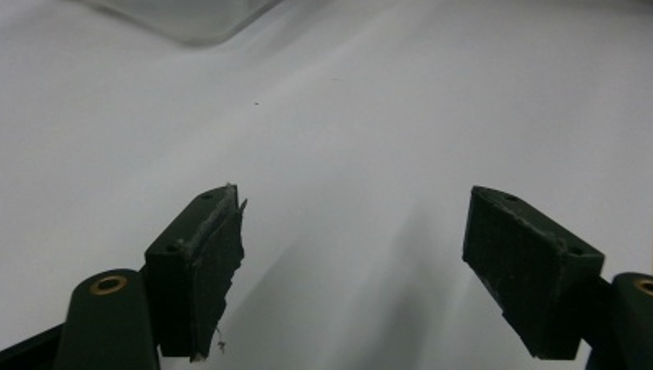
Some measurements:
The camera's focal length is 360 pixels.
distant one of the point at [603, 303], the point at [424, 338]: the point at [424, 338]
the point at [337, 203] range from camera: 14.2 cm
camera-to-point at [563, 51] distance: 22.5 cm
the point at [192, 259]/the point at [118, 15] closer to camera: the point at [192, 259]
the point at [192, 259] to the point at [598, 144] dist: 19.7 cm
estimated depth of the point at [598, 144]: 17.6 cm
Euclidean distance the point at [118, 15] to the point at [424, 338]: 23.6 cm
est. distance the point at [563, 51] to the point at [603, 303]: 21.5 cm
